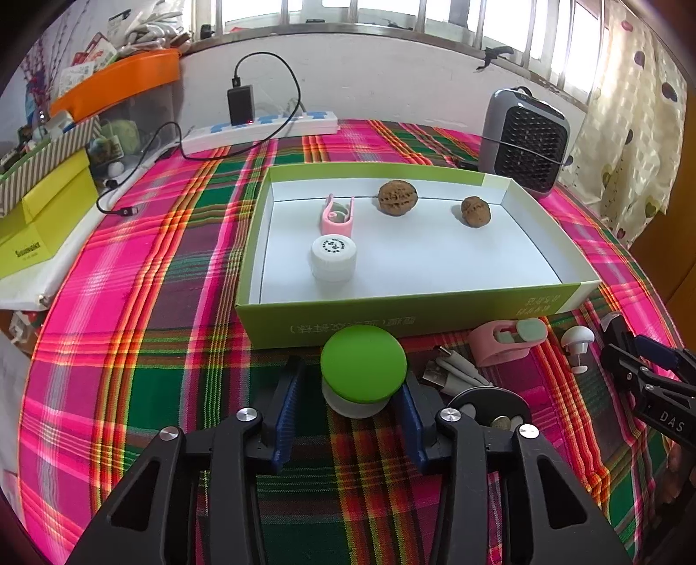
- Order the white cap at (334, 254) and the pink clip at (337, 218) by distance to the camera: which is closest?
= white cap
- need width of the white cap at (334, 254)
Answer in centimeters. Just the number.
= 2.6
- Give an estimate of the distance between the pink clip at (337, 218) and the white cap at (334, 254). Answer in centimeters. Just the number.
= 5.0
